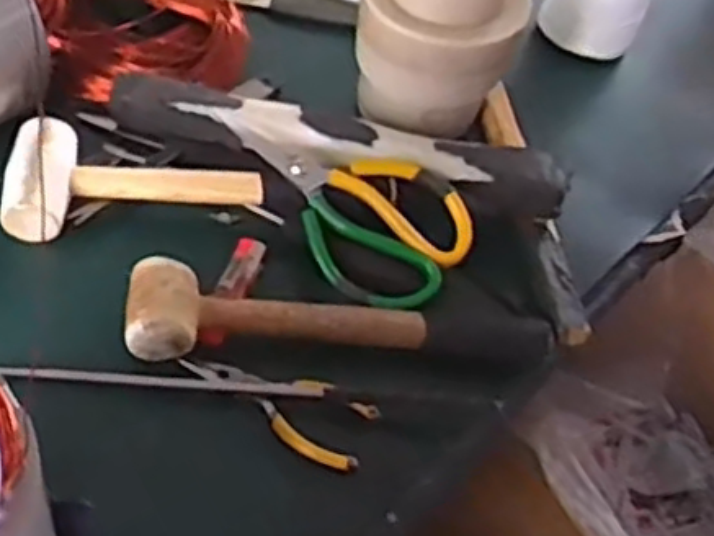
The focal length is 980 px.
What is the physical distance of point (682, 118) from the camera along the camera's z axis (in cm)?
87.7

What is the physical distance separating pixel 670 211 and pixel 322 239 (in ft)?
0.898

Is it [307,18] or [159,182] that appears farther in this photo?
[307,18]

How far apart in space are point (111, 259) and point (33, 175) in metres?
0.078

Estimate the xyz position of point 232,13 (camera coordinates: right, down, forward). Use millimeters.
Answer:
(-102, -201, 777)

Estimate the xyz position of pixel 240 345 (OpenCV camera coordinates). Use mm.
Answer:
(-75, 49, 609)

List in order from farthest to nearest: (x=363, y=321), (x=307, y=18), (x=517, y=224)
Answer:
(x=307, y=18), (x=517, y=224), (x=363, y=321)

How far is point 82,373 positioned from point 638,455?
84.2 centimetres

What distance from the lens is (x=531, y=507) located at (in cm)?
104.3

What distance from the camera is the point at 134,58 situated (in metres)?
0.737

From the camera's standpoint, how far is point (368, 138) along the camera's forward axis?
2.277 ft

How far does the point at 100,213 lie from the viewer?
668mm

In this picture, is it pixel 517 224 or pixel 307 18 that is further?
pixel 307 18

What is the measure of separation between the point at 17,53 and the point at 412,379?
1.078 ft

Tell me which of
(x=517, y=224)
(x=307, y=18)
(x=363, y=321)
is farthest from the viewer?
(x=307, y=18)

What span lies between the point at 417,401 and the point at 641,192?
283 mm

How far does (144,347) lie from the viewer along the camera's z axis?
0.574 meters

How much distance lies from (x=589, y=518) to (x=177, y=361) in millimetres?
483

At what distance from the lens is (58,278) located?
24.98 inches

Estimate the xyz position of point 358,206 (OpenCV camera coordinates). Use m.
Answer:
(-0.002, -0.041, 0.663)

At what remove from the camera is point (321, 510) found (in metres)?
0.569

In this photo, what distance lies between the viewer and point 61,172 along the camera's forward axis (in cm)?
63.9
